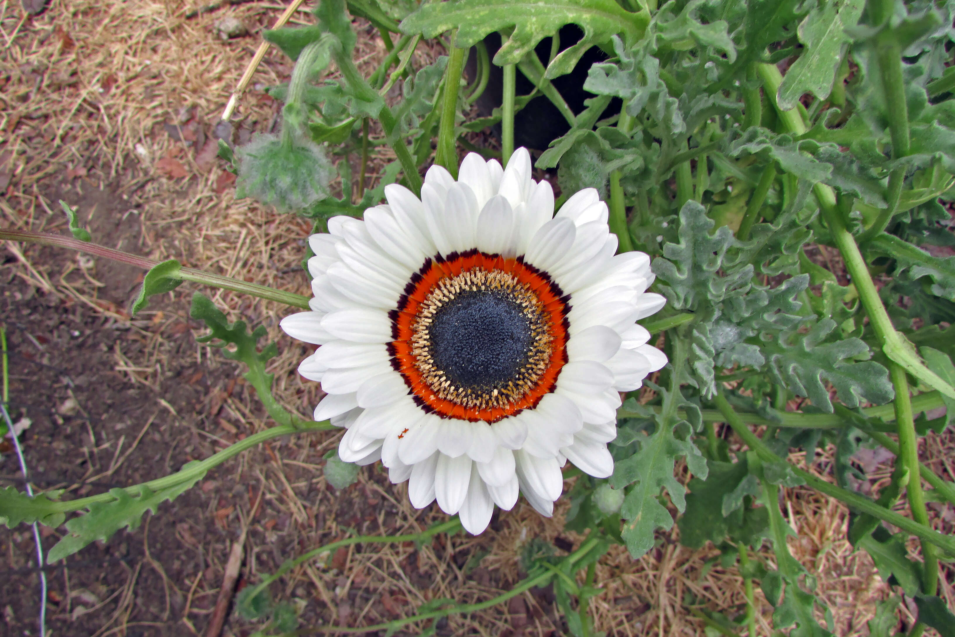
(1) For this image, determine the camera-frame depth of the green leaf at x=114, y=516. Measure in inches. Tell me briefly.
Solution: The green leaf at x=114, y=516 sits 5.9 inches from the camera.
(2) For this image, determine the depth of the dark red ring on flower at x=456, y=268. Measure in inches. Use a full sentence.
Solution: The dark red ring on flower at x=456, y=268 sits 5.6 inches from the camera.
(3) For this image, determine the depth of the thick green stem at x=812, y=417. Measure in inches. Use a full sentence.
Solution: The thick green stem at x=812, y=417 sits 6.6 inches from the camera.
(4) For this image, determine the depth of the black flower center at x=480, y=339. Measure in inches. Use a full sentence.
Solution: The black flower center at x=480, y=339 sits 5.6 inches from the camera.
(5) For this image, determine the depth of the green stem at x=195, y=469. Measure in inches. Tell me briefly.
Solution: The green stem at x=195, y=469 sits 6.4 inches from the camera.
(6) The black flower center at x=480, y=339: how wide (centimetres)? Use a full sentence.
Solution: Side to side, the width of the black flower center at x=480, y=339 is about 2.0 centimetres.
